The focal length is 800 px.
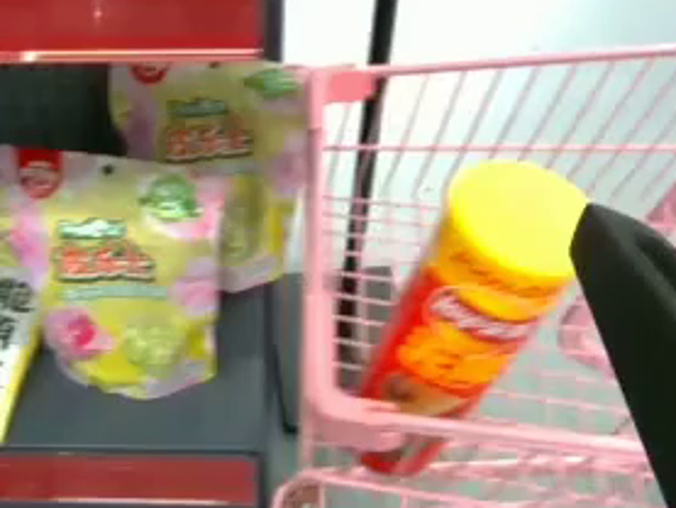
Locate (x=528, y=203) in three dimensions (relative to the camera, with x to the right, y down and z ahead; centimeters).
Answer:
(8.4, -2.3, 38.5)

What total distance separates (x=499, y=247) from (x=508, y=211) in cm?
2.2

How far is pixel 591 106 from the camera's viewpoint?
1804 mm

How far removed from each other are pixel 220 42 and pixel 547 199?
169 millimetres

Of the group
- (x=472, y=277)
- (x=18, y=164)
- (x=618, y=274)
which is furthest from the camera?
(x=18, y=164)

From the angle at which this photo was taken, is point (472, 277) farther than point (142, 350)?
No

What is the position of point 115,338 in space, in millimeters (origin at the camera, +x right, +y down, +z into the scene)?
(-170, 65, 596)

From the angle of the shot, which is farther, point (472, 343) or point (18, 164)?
point (18, 164)

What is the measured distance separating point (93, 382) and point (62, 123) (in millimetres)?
248

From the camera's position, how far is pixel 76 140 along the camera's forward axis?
28.72 inches

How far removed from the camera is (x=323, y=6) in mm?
1868

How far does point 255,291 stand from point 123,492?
0.206 meters

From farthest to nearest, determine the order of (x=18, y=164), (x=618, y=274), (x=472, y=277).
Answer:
(x=18, y=164) → (x=472, y=277) → (x=618, y=274)

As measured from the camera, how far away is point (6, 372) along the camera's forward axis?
0.615m

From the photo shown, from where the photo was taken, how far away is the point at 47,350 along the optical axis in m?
0.654

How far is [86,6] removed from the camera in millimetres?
307

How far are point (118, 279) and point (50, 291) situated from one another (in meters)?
0.058

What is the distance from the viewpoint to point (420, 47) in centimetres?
200.5

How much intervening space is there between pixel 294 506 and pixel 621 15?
164.2 centimetres

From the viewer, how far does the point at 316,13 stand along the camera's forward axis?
1.848 m

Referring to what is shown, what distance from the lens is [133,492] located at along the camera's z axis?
62.7cm

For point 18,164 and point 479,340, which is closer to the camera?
point 479,340

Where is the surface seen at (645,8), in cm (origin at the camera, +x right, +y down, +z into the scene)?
(75.7, -61.8, 217.5)
